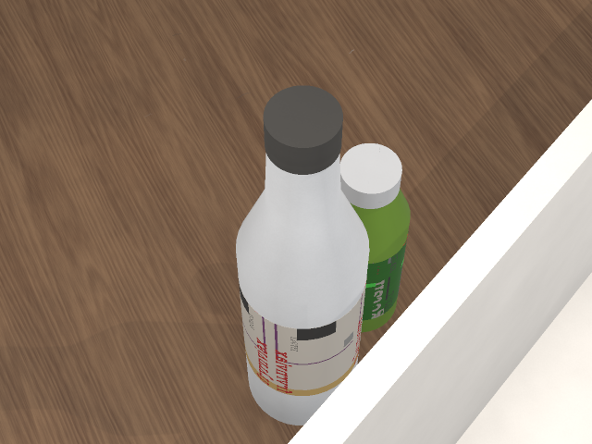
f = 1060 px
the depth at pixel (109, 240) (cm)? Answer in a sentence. Relative to the camera, pixel (109, 240) sits at a depth of 64.0 centimetres.
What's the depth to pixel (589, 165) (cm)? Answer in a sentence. Along the camera's viewing axis, pixel (589, 165) is 41.5 centimetres out.
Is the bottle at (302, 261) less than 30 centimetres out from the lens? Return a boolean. false
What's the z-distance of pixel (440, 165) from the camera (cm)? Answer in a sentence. The distance from the camera to pixel (440, 165) comes out to 67.0 centimetres.
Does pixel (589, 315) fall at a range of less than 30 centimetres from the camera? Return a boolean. false
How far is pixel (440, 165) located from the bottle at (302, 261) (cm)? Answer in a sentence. Measured point to point, pixel (440, 165) and the bottle at (302, 261) are 24.8 centimetres apart.
